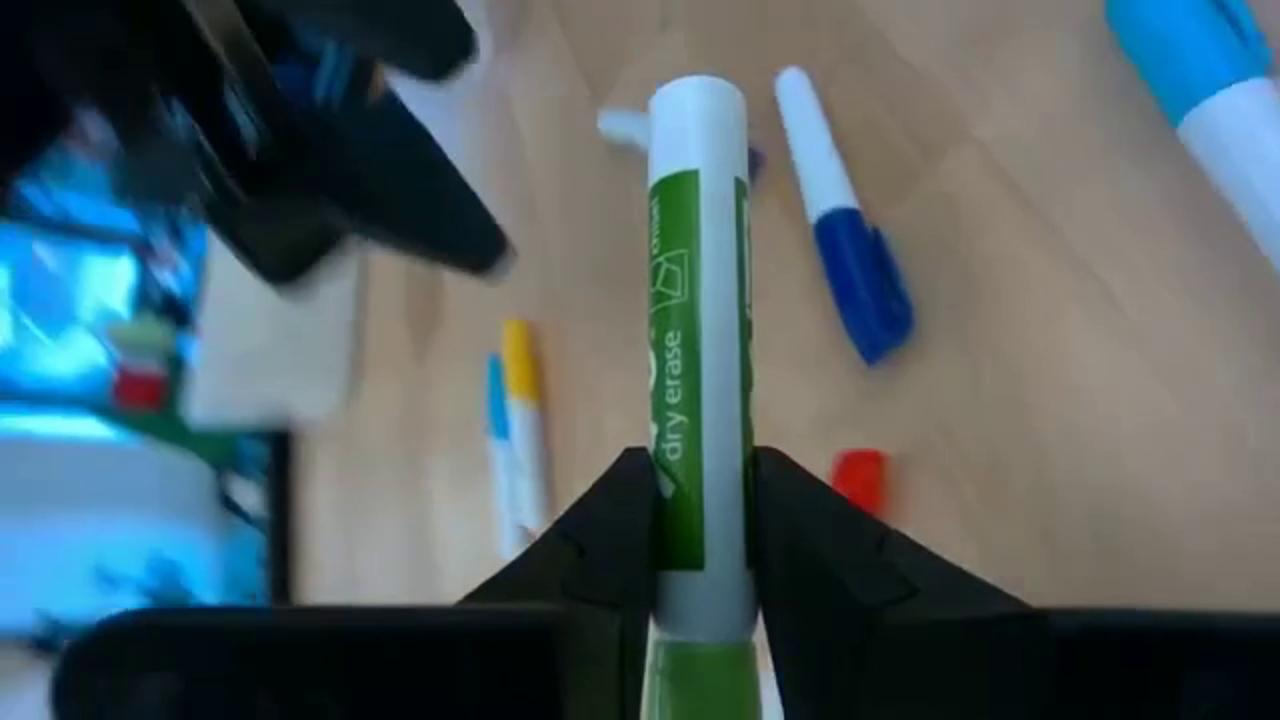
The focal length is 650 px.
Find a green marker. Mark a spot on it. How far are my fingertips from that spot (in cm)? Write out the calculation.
Where the fingertips would meet: at (706, 479), depth ~ 11.0 cm
Green marker: at (697, 361), depth ~ 9.9 cm
Forward = object depth - fingertip depth = 9.9 - 11.0 = -1.1 cm
Right of the fingertips ~ -0.2 cm
Down from the fingertips ~ -2.0 cm
Total distance = sqrt(forward**2 + right**2 + down**2) = sqrt((-1.1)**2 + (-0.2)**2 + (-2.0)**2) = 2.3 cm
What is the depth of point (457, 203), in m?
0.174
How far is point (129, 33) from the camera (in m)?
0.150
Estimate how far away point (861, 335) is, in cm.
14.5
